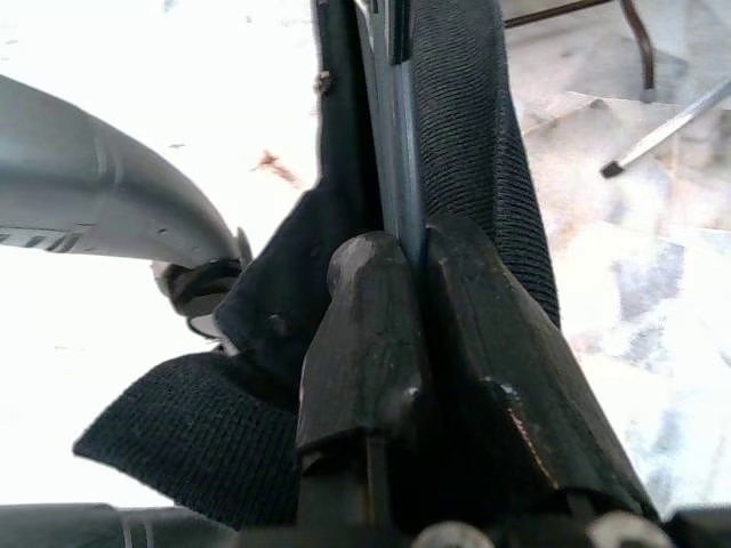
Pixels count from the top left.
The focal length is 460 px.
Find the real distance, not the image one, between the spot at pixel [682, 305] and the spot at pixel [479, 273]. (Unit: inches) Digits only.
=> 36.7
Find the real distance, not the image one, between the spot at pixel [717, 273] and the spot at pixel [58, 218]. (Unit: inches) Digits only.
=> 39.7
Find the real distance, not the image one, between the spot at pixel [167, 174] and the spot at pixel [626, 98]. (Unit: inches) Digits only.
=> 40.7
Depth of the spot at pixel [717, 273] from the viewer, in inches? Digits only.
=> 33.1
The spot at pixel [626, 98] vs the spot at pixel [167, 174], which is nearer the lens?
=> spot at pixel [167, 174]
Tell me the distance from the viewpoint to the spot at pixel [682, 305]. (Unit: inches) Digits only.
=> 32.2
